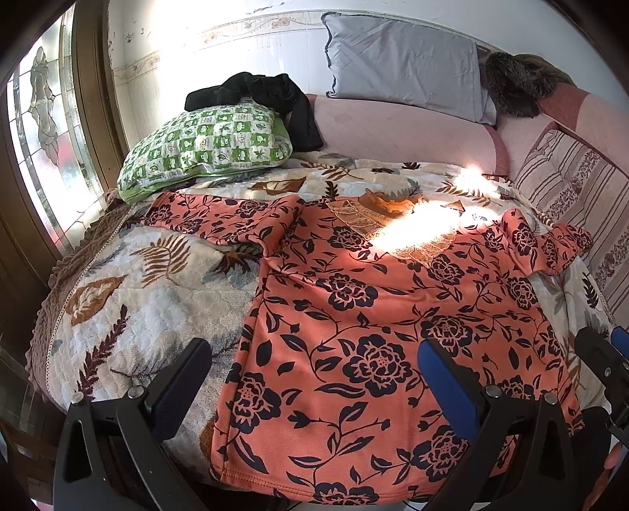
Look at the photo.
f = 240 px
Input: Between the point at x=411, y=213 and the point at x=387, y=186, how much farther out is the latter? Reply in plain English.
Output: 8.4 centimetres more distance.
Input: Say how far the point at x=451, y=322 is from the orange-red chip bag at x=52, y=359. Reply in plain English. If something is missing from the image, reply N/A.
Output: N/A
